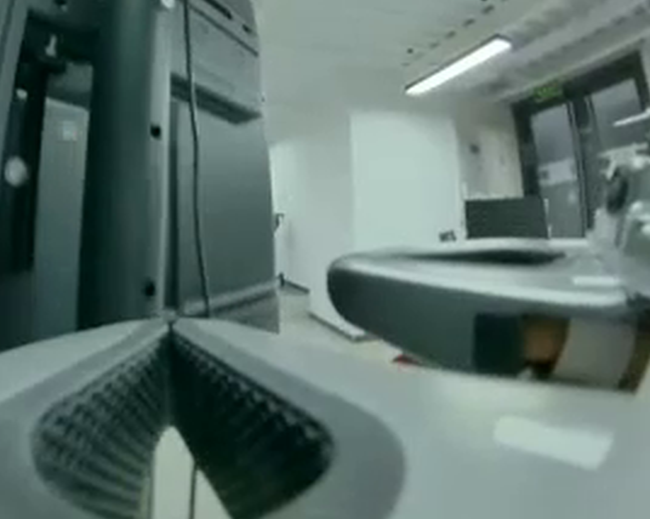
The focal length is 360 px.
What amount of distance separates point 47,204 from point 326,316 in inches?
153.41

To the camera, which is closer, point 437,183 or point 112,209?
point 112,209

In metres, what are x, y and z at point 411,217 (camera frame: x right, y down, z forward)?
(0.837, -0.387, 3.823)

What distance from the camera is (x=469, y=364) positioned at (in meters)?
0.12

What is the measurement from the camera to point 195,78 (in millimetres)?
281

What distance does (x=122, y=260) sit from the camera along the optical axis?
171 mm

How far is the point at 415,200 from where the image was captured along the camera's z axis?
12.594 feet

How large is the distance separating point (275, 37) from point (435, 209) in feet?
7.54

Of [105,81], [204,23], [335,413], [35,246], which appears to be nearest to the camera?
[335,413]

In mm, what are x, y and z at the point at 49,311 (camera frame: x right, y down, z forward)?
(-178, 48, 209)

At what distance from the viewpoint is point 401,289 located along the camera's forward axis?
0.13m

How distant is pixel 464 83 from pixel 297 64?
1860 mm

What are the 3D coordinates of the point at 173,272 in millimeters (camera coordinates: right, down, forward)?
(-154, 20, 372)

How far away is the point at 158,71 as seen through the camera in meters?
0.17

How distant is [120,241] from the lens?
169 mm

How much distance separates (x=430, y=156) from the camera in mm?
3888

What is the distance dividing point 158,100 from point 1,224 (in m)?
0.13

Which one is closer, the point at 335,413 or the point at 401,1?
the point at 335,413

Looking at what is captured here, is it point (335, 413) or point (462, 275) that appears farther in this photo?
point (462, 275)

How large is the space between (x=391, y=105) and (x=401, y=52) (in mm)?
569

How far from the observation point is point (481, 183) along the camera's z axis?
416.9 cm

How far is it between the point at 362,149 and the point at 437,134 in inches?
36.35

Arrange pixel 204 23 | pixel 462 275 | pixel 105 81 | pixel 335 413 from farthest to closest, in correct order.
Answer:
pixel 204 23 → pixel 105 81 → pixel 462 275 → pixel 335 413
